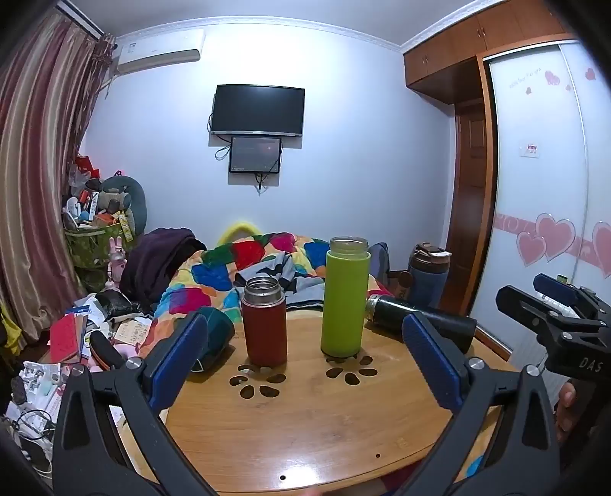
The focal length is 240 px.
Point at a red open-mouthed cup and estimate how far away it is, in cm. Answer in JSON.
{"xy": [264, 322], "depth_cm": 28.7}
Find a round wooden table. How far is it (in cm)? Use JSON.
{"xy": [306, 427], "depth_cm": 20.7}
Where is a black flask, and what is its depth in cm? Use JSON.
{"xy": [398, 312], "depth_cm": 37.7}
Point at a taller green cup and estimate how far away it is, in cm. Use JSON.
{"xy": [346, 298], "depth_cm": 31.5}
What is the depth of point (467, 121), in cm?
184.7
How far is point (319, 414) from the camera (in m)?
0.227
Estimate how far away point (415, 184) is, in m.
2.176
